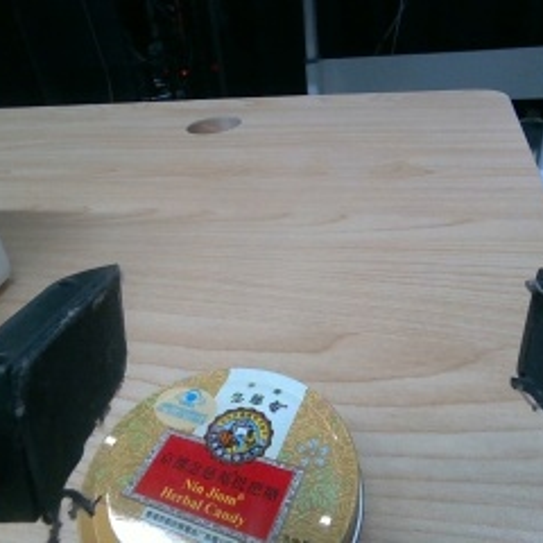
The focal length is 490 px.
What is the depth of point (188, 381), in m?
0.148
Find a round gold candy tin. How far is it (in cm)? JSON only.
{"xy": [225, 460], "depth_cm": 12.5}
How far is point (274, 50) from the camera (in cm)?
192.3
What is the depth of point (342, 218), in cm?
27.1
